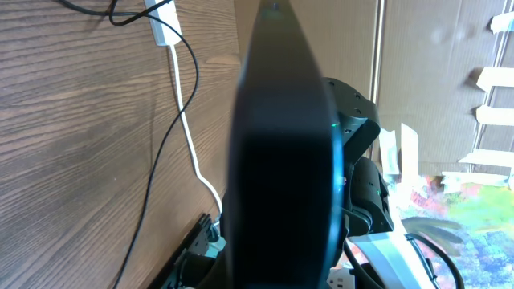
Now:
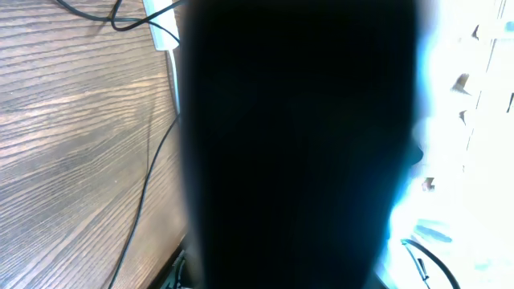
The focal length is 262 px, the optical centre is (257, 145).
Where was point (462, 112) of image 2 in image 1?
[474, 109]
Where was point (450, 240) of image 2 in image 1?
[461, 241]
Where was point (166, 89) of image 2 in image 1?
[168, 85]
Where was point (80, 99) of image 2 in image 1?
[78, 95]
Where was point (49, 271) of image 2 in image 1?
[46, 270]
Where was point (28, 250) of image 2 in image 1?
[24, 249]
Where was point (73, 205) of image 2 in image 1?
[71, 203]
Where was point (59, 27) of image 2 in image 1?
[55, 21]
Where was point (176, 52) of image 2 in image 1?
[178, 48]
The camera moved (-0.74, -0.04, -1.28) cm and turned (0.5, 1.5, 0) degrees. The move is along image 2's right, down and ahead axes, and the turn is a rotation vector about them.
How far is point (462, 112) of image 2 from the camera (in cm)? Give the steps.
Same point in image 1: (474, 109)
Lens distortion: small
With the camera's turn undone = (474, 109) rotated by (-0.5, -1.5, 0) degrees = (462, 112)
Shift in x = 462 - 462 = 0 px, too small to triangulate
Estimated depth: about 80.8 cm
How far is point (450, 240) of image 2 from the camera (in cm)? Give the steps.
Same point in image 1: (461, 241)
Lens distortion: small
With the camera's turn undone = (461, 241) rotated by (-0.5, -1.5, 0) degrees = (451, 242)
Shift in y = 242 - 240 = 2 px, too small to triangulate
Estimated depth: about 99.2 cm
